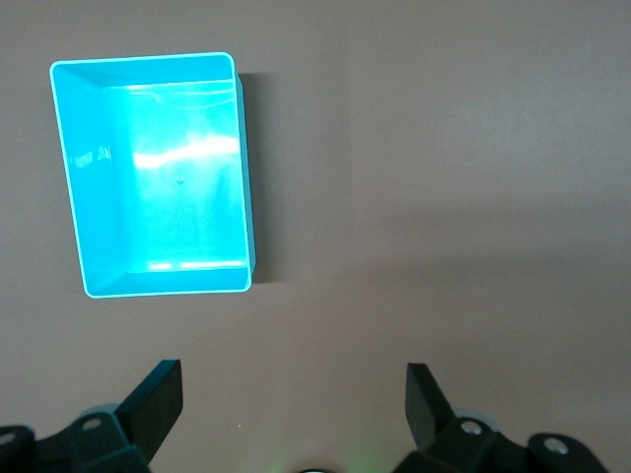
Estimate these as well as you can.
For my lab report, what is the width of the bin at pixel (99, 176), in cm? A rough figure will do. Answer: Approx. 25 centimetres.
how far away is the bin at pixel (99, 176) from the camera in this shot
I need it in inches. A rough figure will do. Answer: Approx. 23 inches.
